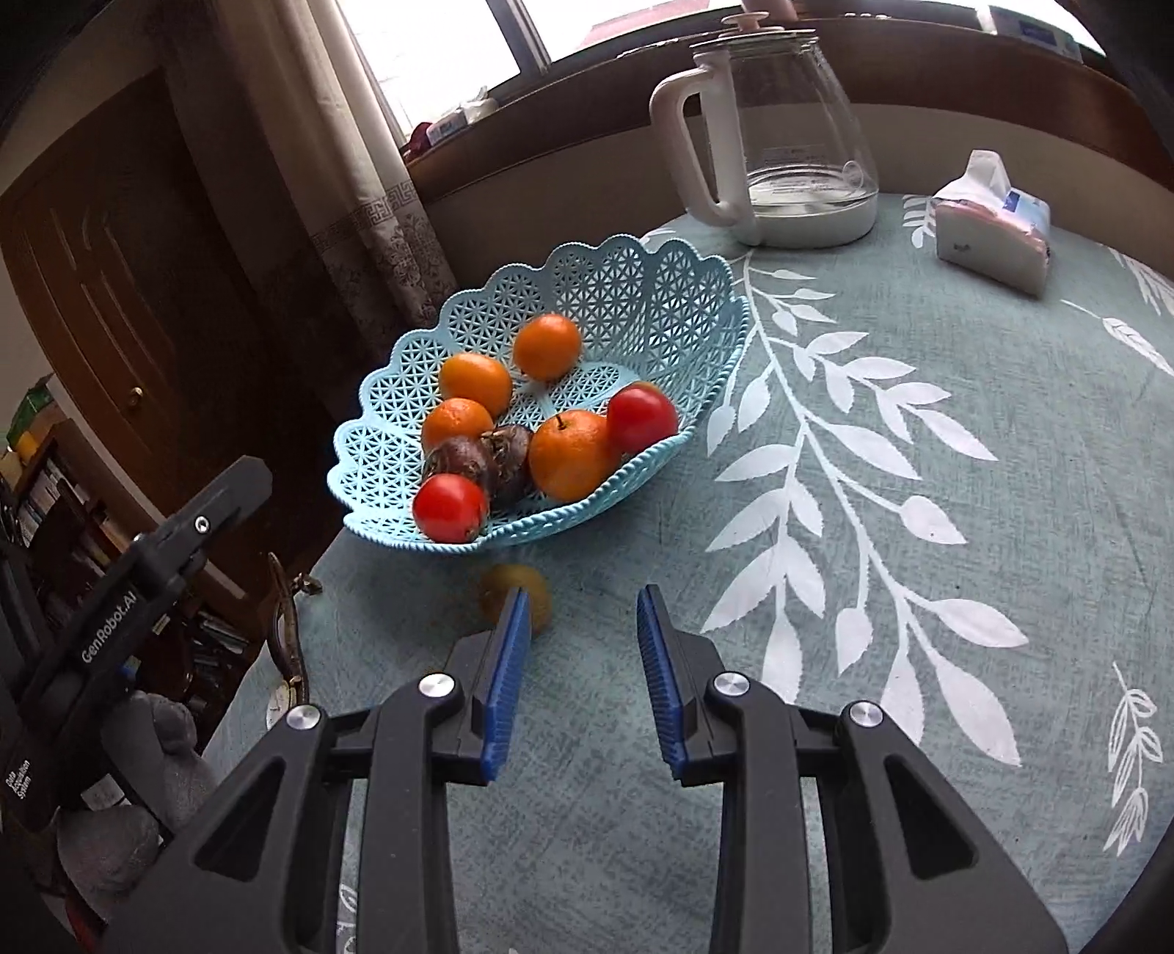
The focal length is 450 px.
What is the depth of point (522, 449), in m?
0.20
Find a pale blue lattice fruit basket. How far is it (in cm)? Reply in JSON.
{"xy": [662, 316], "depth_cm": 23.6}
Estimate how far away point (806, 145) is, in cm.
24.8
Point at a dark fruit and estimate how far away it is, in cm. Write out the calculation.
Location: (507, 445)
Edge pixels: (504, 426), (517, 502)
Apparent size = sqrt((517 - 504)**2 + (502 - 426)**2) = 77 px
Actual size ~ 3.7 cm
Depth = focal length * actual size / apparent size = 450 * 3.7 / 77 = 21.6 cm
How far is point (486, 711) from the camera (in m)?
0.07
